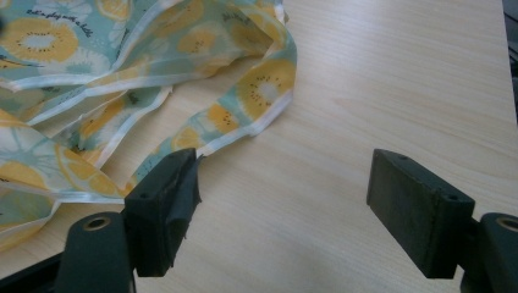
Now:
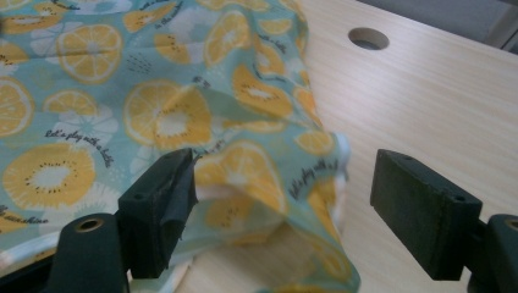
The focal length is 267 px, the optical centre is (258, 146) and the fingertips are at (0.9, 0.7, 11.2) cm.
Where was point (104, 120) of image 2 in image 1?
[78, 4]
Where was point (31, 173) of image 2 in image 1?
[20, 38]
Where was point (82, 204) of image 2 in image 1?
[71, 62]
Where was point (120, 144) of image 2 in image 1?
[96, 20]
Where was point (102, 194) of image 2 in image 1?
[87, 56]
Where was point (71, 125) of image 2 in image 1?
[48, 8]
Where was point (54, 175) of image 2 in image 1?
[41, 40]
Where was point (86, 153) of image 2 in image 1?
[67, 27]
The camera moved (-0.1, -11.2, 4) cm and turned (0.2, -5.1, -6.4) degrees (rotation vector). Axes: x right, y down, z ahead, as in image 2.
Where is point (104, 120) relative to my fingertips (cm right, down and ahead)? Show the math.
Match in image 1: (78, 4)
Lens distortion: small
With the camera's turn undone = (78, 4) rotated by (-0.2, 5.1, 6.4) degrees = (127, -5)
Parallax in y = -5 − 120 = -125 px
Pixels from centre = -5 − 146 = -151 px
Depth = (focal length × move down − pixels from centre × move ahead) ÷ parallax = (267 × (-11.2) − (-151) × 4) ÷ (-125) = (-2990.4 − (-604)) ÷ (-125) = -2386.4 ÷ (-125) = 19.1 cm
Right of the camera = (x − centre x) × depth ÷ focal length = (104 − 258) × 19.1 ÷ 267 = -11.0 cm
Down from the camera = (y − centre y) × depth ÷ focal length = (120 − 146) × 19.1 ÷ 267 = -1.9 cm
From the fingertips = (right, down, depth) − fingertips = (-11.0, -1.9, 19.1) − (0.9, 0.7, 11.2) = (-11.9, -2.6, 7.9) cm
Between the fingers? no
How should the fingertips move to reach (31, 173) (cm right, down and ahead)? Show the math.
Match in image 1: (20, 38)
Lens distortion: small
With the camera's turn undone = (20, 38) rotated by (-0.2, 5.1, 6.4) degrees = (72, 24)
Parallax in y = 24 − 173 = -149 px
Pixels from centre = 24 − 146 = -122 px
Depth = (focal length × move down − pixels from centre × move ahead) ÷ parallax = (267 × (-11.2) − (-122) × 4) ÷ (-149) = (-2990.4 − (-488)) ÷ (-149) = -2502.4 ÷ (-149) = 16.8 cm
Right of the camera ≈ -14.5 cm
Down from the camera ≈ 1.8 cm
From the fingertips = (right, down, depth) − fingertips = (-14.5, 1.8, 16.8) − (0.9, 0.7, 11.2) = (-15.4, 1.1, 5.6) cm
Between the fingers? no
